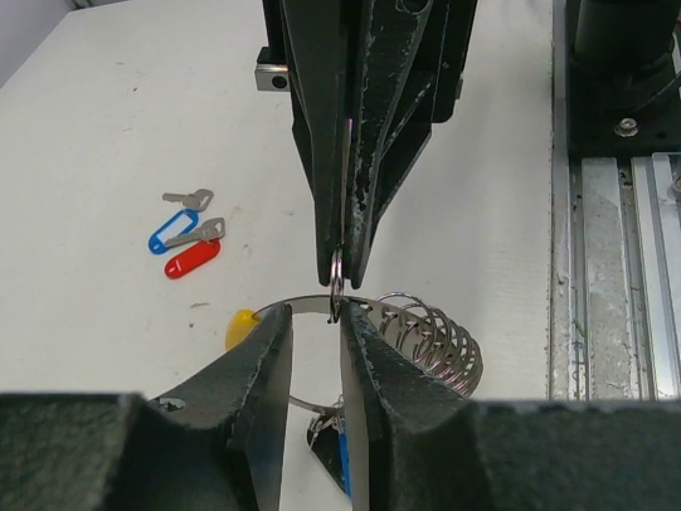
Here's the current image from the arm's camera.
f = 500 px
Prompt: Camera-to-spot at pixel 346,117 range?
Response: ~0.135 m

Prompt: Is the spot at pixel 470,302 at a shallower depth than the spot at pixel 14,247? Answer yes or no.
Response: yes

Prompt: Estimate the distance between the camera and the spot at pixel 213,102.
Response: ~0.503 m

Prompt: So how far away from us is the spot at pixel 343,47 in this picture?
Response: ~0.130 m

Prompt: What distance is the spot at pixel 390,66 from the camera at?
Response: ~0.130 m

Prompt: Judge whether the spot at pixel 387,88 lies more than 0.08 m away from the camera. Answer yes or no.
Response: yes

